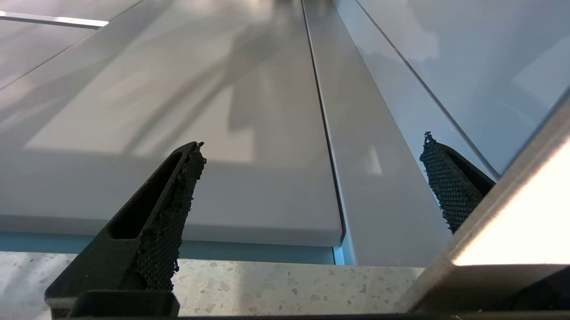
Question: Find which of pixel (83, 109) and pixel (416, 182) lies farther from the camera.
Answer: pixel (83, 109)

Question: Find which of pixel (338, 186) and pixel (103, 115) lies farther from the camera.
Answer: pixel (103, 115)

Question: Find which of pixel (123, 144) and pixel (29, 70) lies farther from the camera.
Answer: pixel (29, 70)

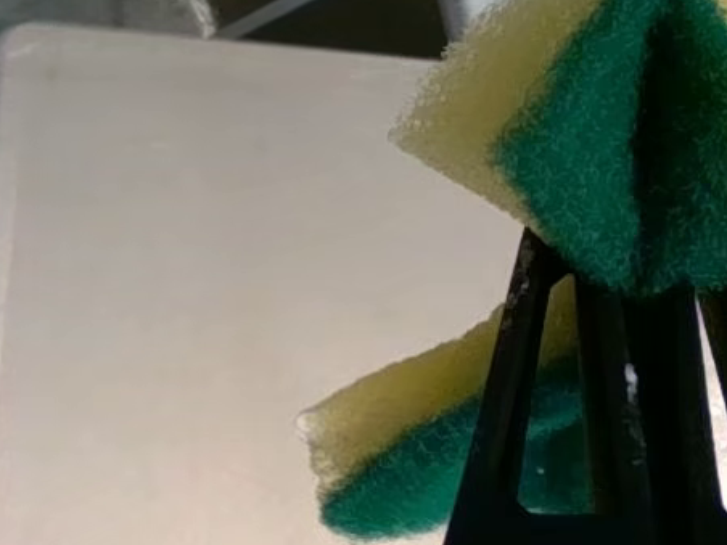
Question: Find which of pixel (90, 89) and pixel (169, 10) lies farther from the camera.
Answer: pixel (169, 10)

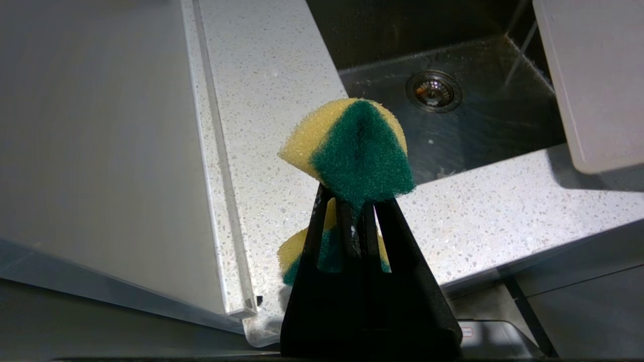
Question: Find which of pixel (482, 126) and pixel (486, 217) lies farther from the camera.
Answer: pixel (482, 126)

